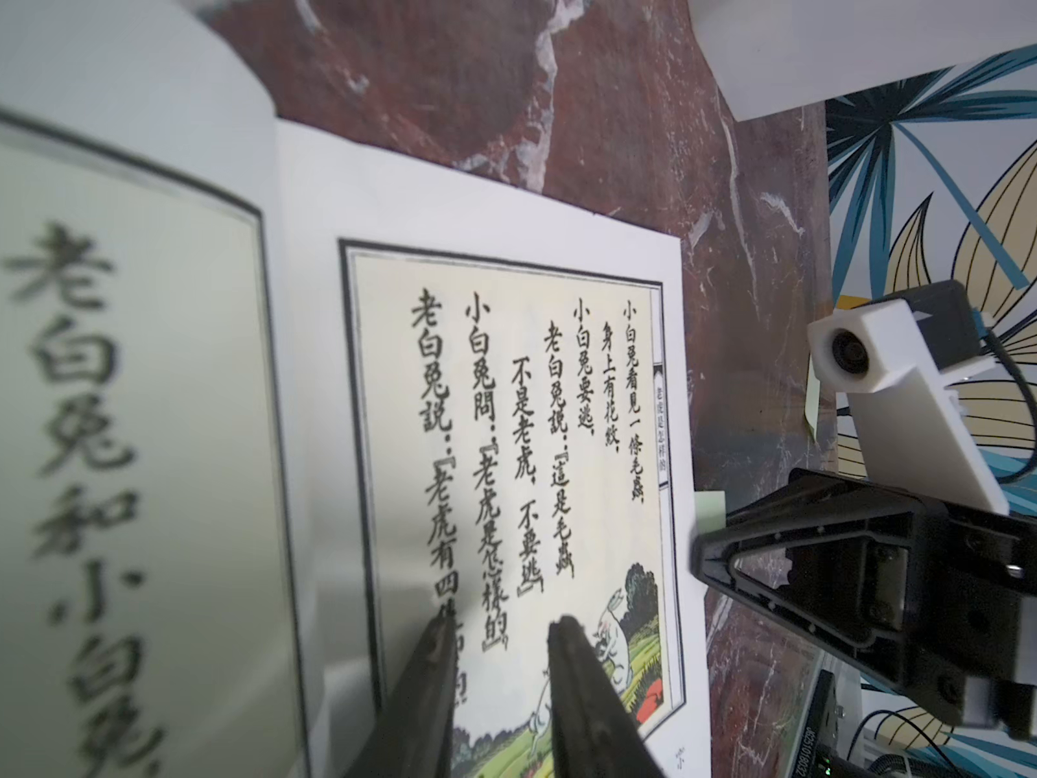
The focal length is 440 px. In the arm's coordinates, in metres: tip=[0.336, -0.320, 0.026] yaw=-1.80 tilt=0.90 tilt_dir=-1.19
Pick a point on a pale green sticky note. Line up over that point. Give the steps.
Pale green sticky note: at (709, 509)
Where the gripper would land: (470, 616)
Offset right in the image ≈ 0.137 m
Offset up in the image ≈ -0.003 m
Image right, in the arm's axes = (cos(yaw), sin(yaw)) = (cos(-1.80), sin(-1.80)) = (-0.227, -0.974)
Image up, in the arm's axes = (-sin(yaw), cos(yaw)) = (0.974, -0.227)
Move = offset right × image right + offset up × image up = 0.137 × (-0.227, -0.974) + (-0.003) × (0.974, -0.227) = (-0.034, -0.133) m
New position = tip + move = (0.336, -0.320) + (-0.034, -0.133) = (0.302, -0.453) m
Distance to move = √((-0.034)² + (-0.133)²) = 0.137 m
Already lined up (within 0.02 m)? 0.137 ≥ 0.02, so no
